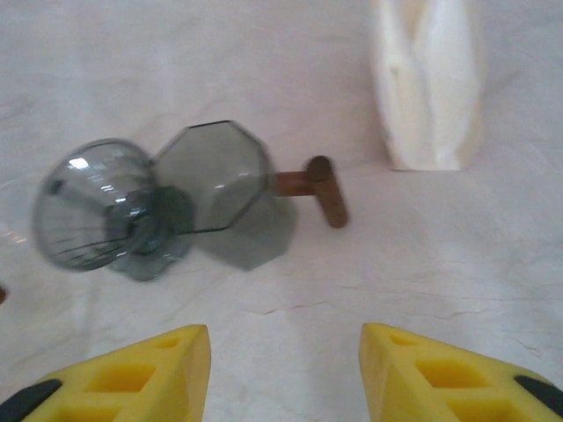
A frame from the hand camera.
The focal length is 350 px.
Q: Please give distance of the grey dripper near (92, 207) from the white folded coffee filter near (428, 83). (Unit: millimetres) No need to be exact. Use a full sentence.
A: The white folded coffee filter near (428, 83) lies at a distance from the grey dripper near (92, 207) of about 281mm.
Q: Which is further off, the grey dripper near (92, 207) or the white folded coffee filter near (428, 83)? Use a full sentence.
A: Of the grey dripper near (92, 207) and the white folded coffee filter near (428, 83), the one with the larger depth is the grey dripper.
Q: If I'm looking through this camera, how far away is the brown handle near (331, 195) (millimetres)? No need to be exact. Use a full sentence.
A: Relative to the camera, the brown handle near (331, 195) sits at a depth of 227mm.
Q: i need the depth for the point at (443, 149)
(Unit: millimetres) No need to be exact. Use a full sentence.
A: From the viewpoint of this photo, the point at (443, 149) is 269mm away.
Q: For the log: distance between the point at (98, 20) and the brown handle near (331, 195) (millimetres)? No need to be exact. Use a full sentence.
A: The point at (98, 20) and the brown handle near (331, 195) sit about 436mm from each other.
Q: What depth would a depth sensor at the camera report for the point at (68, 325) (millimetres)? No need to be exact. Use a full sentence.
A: In camera coordinates, the point at (68, 325) has a depth of 315mm.
